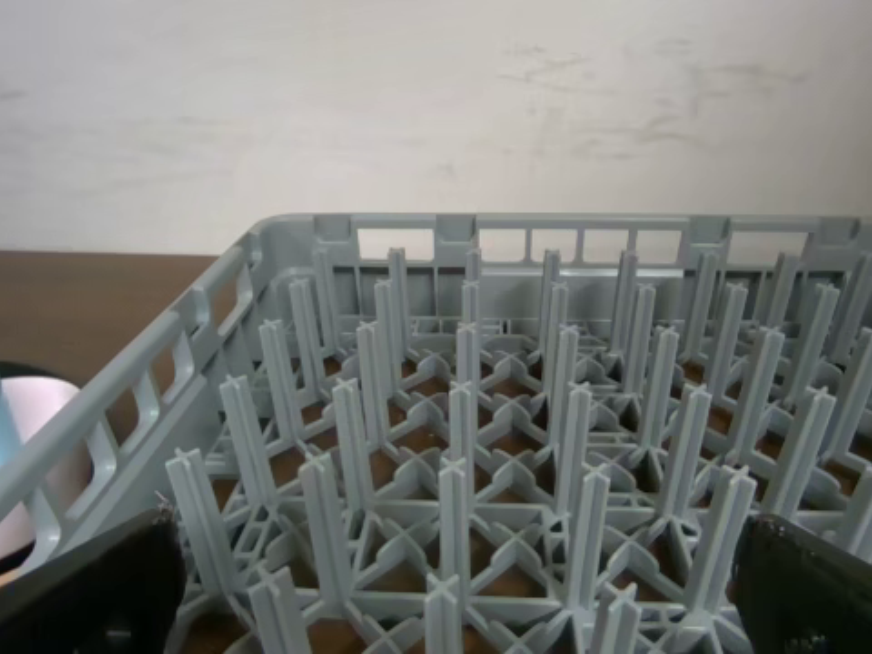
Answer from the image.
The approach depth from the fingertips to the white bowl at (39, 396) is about 8.8 inches.
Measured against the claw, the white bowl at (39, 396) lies left.
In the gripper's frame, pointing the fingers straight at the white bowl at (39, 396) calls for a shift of 9.9 inches left and 4.4 inches down.
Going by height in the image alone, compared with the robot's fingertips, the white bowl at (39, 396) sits higher.
